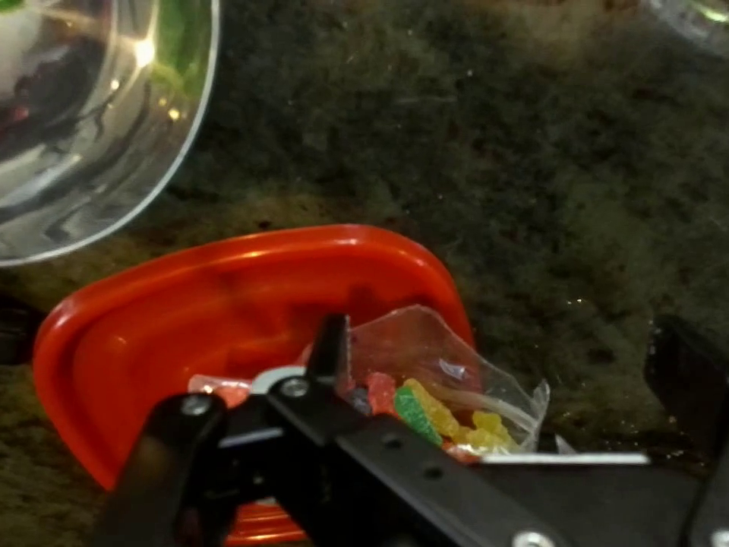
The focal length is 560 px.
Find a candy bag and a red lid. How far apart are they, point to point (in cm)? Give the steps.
Candy bag: at (430, 365), depth ≈ 20.0 cm
Red lid: at (157, 326), depth ≈ 19.3 cm
Difference in the image plane ≈ 9.7 cm
Depth difference = 20.0 - 19.3 = 0.7 cm
Total distance = √(difference in the image plane² + depth difference²) = √(9.7² + 0.7²) = 9.7 cm
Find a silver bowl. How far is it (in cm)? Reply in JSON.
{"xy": [81, 179], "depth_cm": 12.1}
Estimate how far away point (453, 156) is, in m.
0.178
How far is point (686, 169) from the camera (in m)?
0.186
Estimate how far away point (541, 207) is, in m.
0.191
